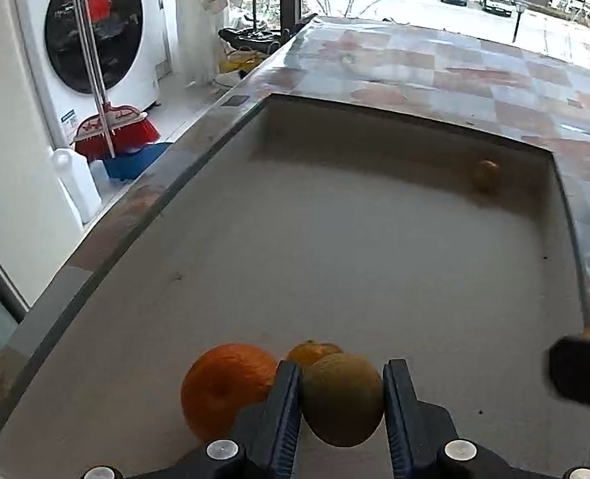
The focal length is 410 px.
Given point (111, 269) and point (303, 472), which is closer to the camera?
point (303, 472)

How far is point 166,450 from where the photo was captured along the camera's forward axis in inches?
5.32

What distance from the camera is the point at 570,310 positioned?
150mm

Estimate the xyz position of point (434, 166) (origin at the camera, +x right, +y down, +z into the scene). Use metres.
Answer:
(0.094, -0.051, 0.264)

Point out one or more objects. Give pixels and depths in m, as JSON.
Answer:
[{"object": "washing machine", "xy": [120, 40], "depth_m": 1.264}, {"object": "tray", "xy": [391, 239], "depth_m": 0.217}, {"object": "yellow-green fruit", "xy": [342, 398], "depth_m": 0.100}]

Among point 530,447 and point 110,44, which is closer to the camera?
point 530,447

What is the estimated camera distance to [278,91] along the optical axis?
0.37 m

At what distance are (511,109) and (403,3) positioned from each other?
2439 mm

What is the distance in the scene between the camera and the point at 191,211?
0.22m

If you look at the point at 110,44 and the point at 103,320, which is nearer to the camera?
the point at 103,320

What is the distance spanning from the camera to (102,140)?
3.727 ft

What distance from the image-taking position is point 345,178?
0.851 feet

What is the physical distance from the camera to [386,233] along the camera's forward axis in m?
0.22

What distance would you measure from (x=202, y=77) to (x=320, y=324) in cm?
182.3

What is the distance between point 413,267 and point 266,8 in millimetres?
1796

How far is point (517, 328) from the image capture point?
0.559 feet

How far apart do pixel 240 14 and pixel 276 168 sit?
168.0cm

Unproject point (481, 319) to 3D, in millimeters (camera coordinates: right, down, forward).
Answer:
(87, 37, 176)
